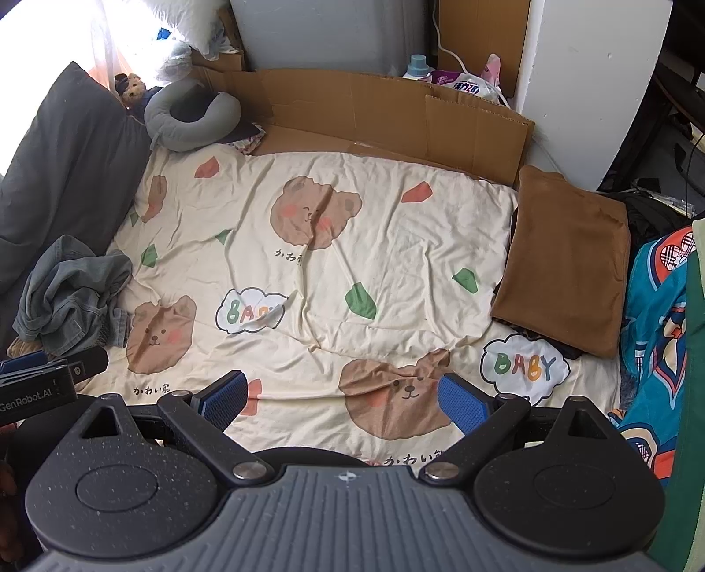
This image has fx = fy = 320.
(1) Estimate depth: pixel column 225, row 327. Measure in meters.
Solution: 0.625 m
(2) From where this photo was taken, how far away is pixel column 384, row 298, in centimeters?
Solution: 62.0 cm
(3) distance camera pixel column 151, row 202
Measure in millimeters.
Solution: 802 mm
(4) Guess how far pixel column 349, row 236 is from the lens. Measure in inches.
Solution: 27.1 in
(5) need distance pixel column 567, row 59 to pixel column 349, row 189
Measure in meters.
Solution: 0.573 m
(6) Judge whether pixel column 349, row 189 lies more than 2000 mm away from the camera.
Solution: nope
